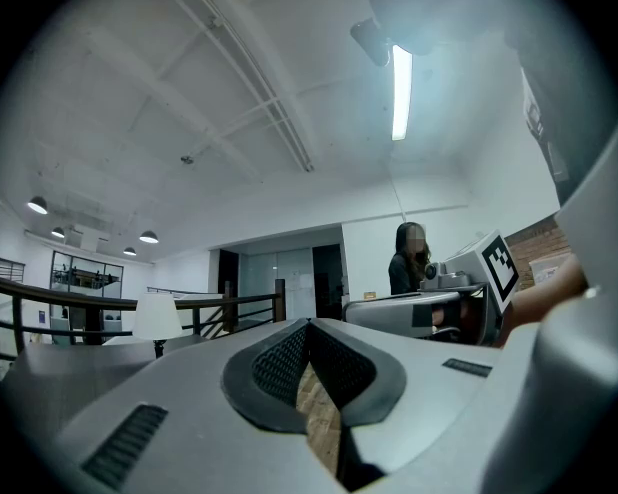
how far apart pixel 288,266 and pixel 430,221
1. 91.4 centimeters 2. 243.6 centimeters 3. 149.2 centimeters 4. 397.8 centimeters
4

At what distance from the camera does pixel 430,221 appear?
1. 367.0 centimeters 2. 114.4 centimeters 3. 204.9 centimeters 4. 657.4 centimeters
3

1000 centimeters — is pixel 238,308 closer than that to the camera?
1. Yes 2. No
1

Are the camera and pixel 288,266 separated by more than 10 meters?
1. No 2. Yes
1

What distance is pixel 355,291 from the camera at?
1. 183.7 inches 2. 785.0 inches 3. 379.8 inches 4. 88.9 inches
4

